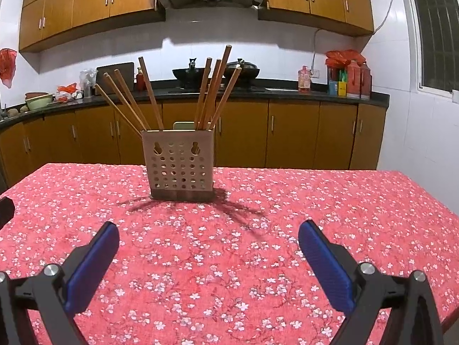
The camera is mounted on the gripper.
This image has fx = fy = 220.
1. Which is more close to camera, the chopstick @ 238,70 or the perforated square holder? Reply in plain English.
It's the chopstick.
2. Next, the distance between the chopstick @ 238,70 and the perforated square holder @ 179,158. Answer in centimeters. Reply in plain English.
Looks like 18.6 cm.
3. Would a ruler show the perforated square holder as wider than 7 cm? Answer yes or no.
yes
